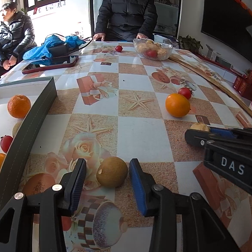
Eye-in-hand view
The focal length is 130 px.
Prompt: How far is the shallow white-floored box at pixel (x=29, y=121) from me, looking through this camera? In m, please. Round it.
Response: 0.12 m

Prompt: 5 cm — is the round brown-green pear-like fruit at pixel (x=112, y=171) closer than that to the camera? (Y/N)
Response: N

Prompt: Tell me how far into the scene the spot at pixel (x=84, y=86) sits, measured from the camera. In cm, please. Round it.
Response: 22 cm

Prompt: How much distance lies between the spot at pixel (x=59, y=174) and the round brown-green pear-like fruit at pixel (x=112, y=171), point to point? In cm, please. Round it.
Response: 5 cm

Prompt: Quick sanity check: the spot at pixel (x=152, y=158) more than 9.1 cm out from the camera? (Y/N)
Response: Y

